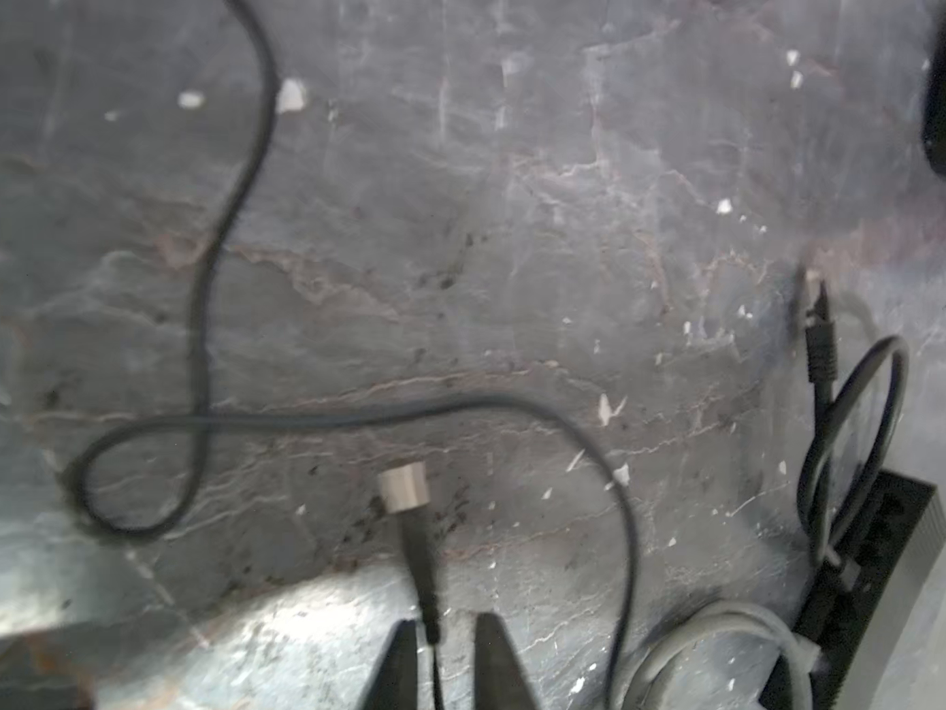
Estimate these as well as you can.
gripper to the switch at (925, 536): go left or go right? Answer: right
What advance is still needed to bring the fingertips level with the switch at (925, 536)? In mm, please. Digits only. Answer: 122
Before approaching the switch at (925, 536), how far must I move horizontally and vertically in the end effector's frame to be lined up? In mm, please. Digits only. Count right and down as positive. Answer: 261, 90
